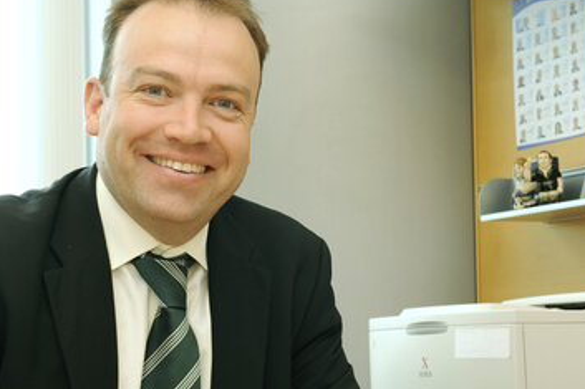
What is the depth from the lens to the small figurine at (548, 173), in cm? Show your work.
Opposite edges: (544, 150), (551, 202)
Real size across the view ≈ 12.2 cm
Size in pixels = √((551 - 544)² + (202 - 150)²) = 52 px
Focal length ≈ 1110 px
Distance from the camera = focal length · real size / size in pixels = 1110 · 12.2 / 52 = 260.4 cm
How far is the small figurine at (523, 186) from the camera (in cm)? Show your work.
Opposite edges: (524, 157), (524, 208)
Real size across the view ≈ 12.1 cm
Size in pixels = 208 - 157 = 51 px
Distance from the camera = focal length · real size / size in pixels = 1110 · 12.1 / 51 = 263.4 cm
